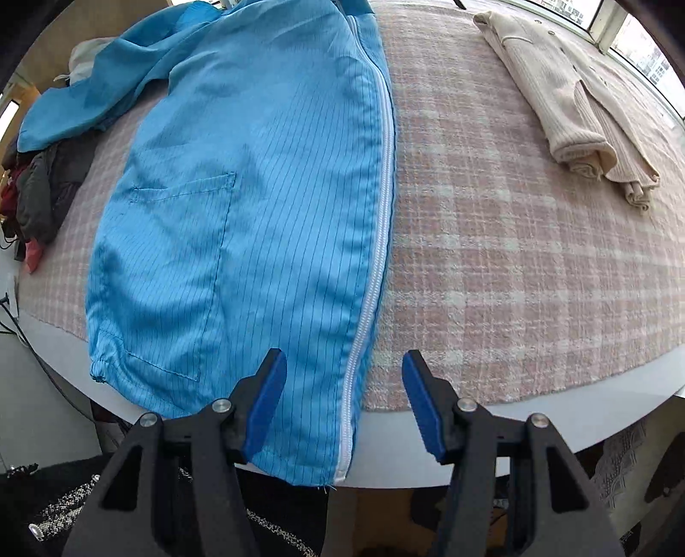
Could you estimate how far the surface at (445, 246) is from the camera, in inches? 6.7 in
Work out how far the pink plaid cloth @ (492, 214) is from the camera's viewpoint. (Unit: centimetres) 16.9 cm
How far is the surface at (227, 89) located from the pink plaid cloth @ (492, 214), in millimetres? 299 mm
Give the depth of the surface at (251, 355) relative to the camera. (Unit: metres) 0.161 m
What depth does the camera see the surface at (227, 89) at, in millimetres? 217 mm
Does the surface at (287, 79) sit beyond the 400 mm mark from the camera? nope
